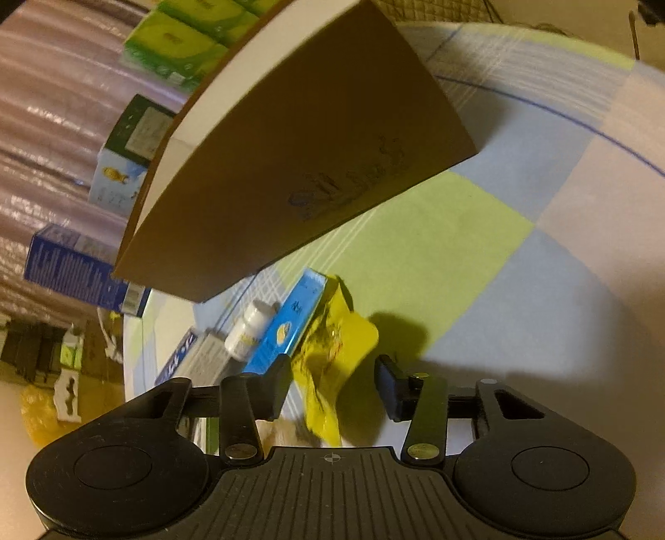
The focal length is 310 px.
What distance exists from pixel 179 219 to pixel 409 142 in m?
0.17

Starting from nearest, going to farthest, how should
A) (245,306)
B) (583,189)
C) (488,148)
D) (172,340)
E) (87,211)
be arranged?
(583,189) < (488,148) < (245,306) < (172,340) < (87,211)

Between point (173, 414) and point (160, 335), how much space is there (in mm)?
453

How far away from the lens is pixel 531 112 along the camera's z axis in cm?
14.4

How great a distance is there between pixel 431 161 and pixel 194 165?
0.14 metres

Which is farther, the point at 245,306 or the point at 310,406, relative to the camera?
the point at 245,306

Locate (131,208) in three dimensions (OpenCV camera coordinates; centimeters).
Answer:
(-42.7, -16.8, 54.6)

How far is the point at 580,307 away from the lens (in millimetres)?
108

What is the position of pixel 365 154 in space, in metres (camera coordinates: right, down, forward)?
(0.019, -0.078, 0.169)

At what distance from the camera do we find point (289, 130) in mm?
149

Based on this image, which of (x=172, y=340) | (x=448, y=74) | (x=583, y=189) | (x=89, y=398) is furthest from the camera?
(x=89, y=398)

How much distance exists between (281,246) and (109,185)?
454 mm

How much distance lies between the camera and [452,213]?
0.17m

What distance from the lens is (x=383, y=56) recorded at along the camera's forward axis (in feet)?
0.36

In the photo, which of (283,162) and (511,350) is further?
(283,162)

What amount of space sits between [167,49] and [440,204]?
1.484ft

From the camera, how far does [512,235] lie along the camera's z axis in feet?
0.46

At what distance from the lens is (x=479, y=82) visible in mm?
177

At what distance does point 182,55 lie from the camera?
328mm

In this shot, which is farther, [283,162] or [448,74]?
[448,74]

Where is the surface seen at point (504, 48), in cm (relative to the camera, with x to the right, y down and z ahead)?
(13.9, -19.3, 16.5)

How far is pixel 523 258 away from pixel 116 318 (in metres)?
1.27

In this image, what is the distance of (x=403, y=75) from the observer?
0.394 feet
